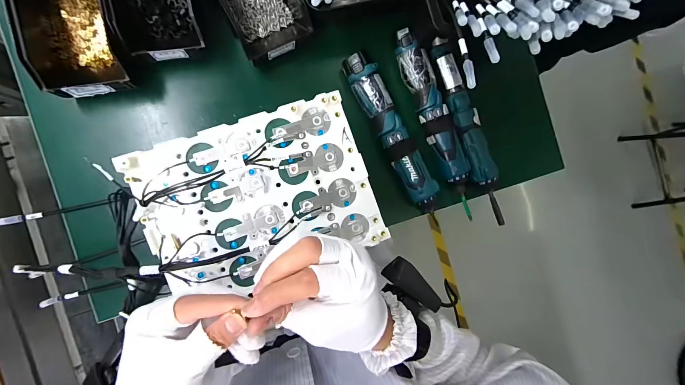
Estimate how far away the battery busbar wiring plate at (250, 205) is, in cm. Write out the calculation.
Opposite edges: (144, 238), (362, 161)
Physical size ≈ 24.3 cm
Apparent size = √((362 − 144)² + (238 − 161)²) = 231 px
Focal length ≈ 300 px
Depth = focal length × physical size ÷ apparent size = 300 × 24.3 ÷ 231 = 31.6 cm
